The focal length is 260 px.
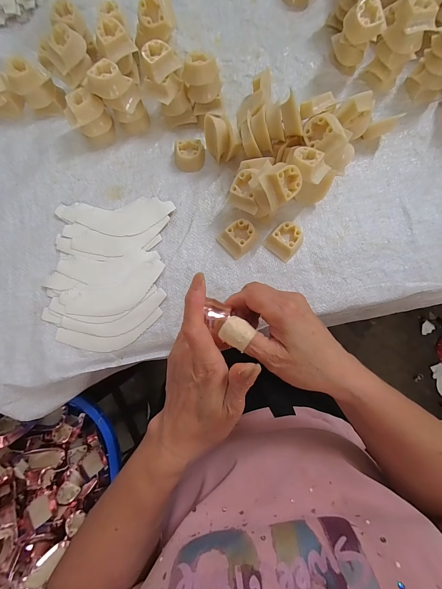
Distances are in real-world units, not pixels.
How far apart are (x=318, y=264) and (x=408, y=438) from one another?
192 mm

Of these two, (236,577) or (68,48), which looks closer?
(236,577)

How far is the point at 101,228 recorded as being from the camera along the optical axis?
31.9cm

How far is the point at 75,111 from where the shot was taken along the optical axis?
30.6 centimetres

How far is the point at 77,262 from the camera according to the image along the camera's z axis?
0.313m

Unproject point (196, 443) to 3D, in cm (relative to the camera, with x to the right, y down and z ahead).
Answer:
(-2.0, 12.2, 21.5)

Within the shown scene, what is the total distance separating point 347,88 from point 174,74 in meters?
0.244

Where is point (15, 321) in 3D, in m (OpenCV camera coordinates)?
(-0.233, 0.031, 0.297)

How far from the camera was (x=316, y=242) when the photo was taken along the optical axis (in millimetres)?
327

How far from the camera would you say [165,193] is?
336 millimetres

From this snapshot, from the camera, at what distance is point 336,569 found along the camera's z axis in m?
0.169

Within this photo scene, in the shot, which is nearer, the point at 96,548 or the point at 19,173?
the point at 96,548

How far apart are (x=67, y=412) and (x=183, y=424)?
0.990 ft

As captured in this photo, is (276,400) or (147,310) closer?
(147,310)

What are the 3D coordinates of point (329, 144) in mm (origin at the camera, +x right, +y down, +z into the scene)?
(119, -164, 289)

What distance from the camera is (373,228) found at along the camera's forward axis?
0.331 meters

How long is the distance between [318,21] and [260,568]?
2.074 ft

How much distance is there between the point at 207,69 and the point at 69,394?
1.392 ft

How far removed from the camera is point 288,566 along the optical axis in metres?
0.175

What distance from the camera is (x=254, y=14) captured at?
389 millimetres

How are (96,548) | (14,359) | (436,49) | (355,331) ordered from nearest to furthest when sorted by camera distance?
(96,548)
(14,359)
(436,49)
(355,331)

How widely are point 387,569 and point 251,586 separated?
0.085 meters

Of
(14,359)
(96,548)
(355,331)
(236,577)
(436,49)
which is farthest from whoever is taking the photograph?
(355,331)
